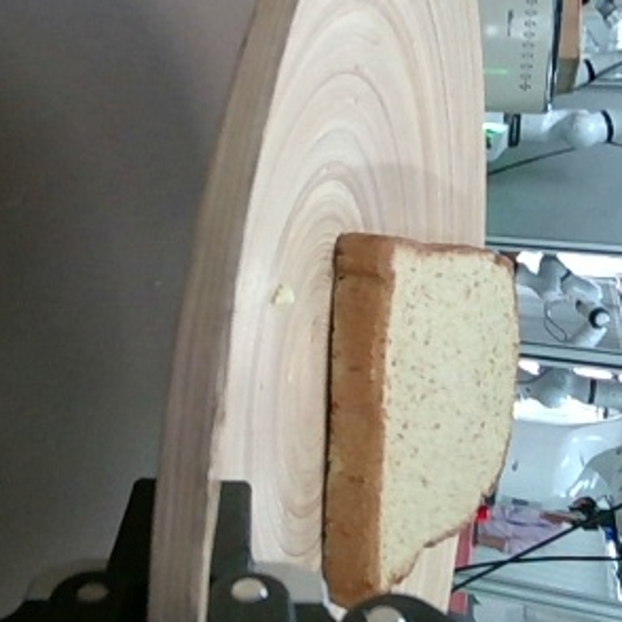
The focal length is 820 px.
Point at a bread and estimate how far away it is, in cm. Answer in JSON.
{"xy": [426, 314], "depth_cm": 23.4}
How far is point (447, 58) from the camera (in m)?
0.276
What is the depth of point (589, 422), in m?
1.051
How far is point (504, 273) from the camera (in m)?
0.282
